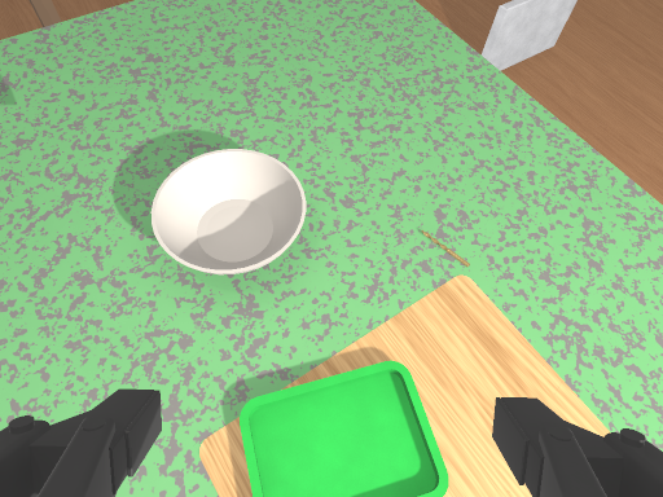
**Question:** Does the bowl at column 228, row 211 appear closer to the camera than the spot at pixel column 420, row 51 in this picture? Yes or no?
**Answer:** yes

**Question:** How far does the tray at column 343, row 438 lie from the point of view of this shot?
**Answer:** about 329 millimeters

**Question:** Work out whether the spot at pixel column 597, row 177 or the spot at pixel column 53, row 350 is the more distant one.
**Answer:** the spot at pixel column 597, row 177

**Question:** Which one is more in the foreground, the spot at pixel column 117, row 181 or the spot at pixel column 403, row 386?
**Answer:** the spot at pixel column 403, row 386

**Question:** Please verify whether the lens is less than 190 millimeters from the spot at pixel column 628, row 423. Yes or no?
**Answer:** no

